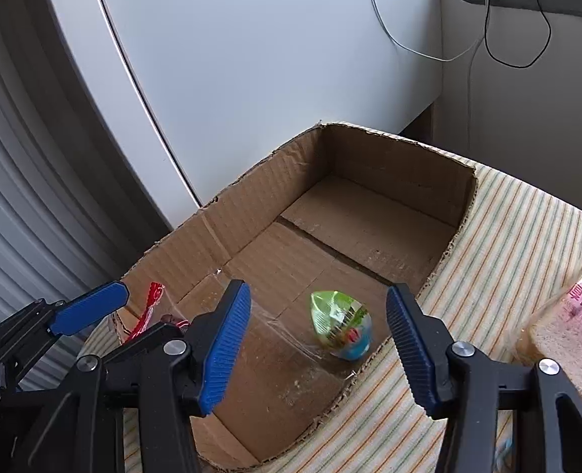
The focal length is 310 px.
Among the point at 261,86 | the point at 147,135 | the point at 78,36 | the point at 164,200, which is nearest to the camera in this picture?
the point at 78,36

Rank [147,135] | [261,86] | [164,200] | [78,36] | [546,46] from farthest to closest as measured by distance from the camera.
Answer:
1. [546,46]
2. [261,86]
3. [164,200]
4. [147,135]
5. [78,36]

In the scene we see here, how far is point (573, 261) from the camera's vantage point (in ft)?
0.61

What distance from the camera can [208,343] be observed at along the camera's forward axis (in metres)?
0.09

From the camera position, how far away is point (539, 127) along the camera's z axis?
0.47 m

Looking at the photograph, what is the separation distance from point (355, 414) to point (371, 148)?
22.3cm

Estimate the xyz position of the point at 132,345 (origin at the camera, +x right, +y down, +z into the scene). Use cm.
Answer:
(-6.9, 4.9, 11.7)

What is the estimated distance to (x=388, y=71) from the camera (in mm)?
458

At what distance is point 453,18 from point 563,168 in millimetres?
417

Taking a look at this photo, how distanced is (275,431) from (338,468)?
48 millimetres

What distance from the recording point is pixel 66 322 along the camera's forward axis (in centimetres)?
14.8

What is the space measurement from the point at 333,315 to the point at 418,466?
117mm

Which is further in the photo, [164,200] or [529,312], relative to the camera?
[164,200]

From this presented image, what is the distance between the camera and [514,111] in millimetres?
499

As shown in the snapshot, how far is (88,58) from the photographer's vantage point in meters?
0.17

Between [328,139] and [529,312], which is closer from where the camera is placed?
[529,312]

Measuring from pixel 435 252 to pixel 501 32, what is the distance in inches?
21.15

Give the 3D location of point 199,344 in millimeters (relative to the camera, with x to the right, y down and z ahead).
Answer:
(-28, 32, 85)

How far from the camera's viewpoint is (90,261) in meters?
0.39

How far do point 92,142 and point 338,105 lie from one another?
343 millimetres

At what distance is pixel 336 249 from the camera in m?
0.26

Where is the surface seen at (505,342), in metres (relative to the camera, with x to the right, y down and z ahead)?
(0.151, 0.081, 0.174)

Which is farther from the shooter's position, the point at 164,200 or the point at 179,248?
the point at 164,200
